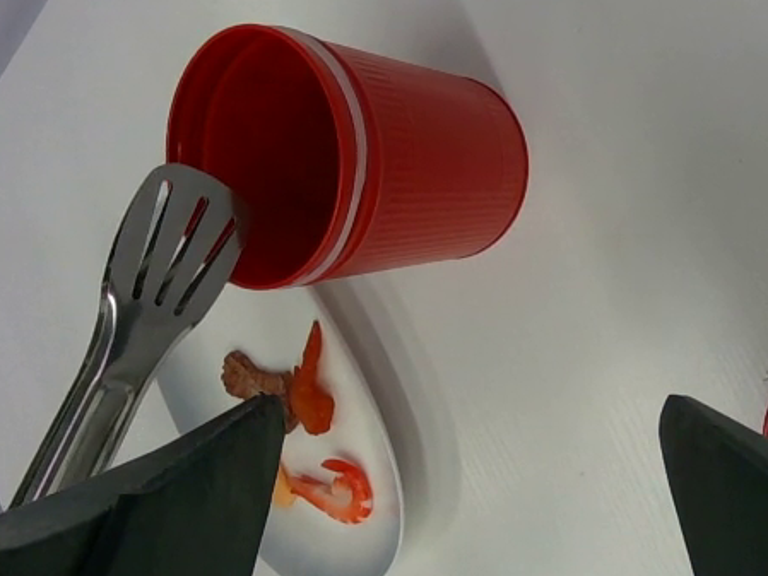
How far is the white plate at (330,559) from where the fingertips are?
1. 72.2 cm 2. 37.5 cm
2.

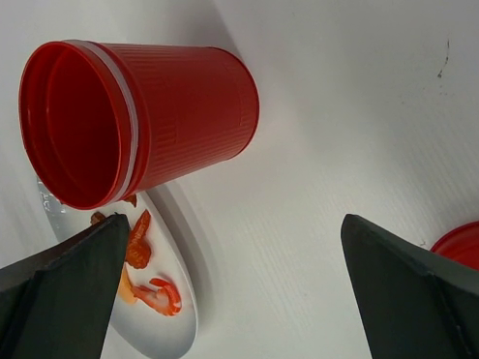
How far is the shrimp at (164,299) from where the fingertips are?
1. 32.6 cm 2. 58.6 cm
1.

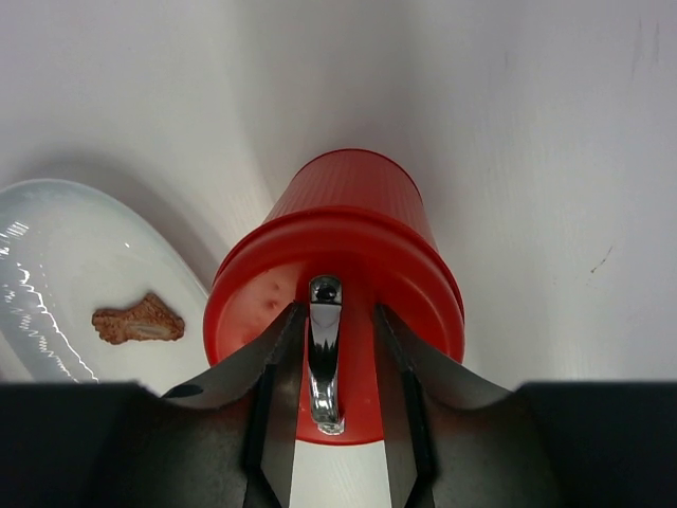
How far is the white oval plate at (78,254) from where the fingertips are?
1. 18.9 cm 2. 59.4 cm 3. 27.7 cm 4. 40.5 cm
3.

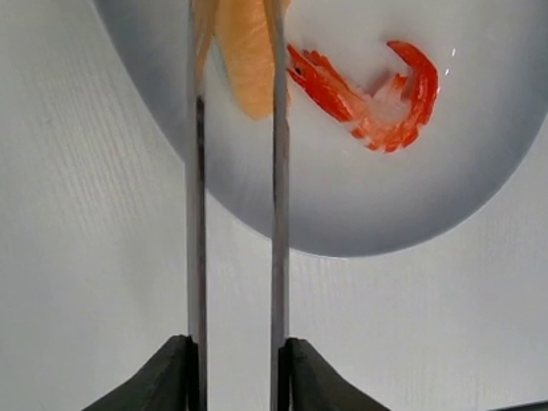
How far is the orange-red shrimp at (386,117) from where the fingertips are?
1. 15.1 cm 2. 22.2 cm 3. 10.3 cm
1.

